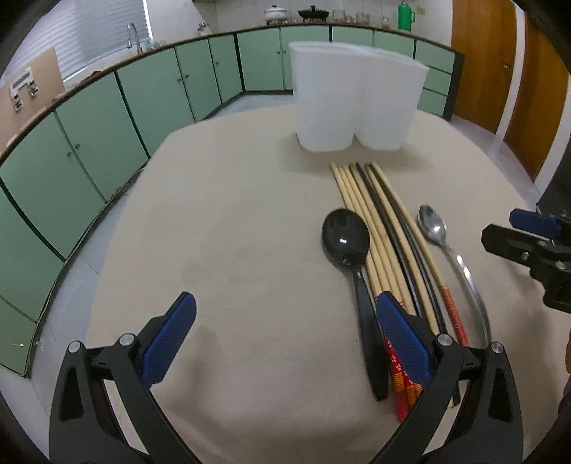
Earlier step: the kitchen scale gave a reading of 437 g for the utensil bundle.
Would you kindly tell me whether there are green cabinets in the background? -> Yes, there are.
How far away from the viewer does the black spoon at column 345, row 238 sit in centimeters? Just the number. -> 14.9
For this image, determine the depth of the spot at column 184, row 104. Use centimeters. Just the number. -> 129.4
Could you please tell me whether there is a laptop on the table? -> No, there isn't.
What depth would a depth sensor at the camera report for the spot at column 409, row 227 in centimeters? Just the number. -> 16.7
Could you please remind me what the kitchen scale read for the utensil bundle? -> 437 g
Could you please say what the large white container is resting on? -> The large white container is on the beige table.
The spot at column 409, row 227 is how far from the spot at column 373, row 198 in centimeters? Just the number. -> 4.4
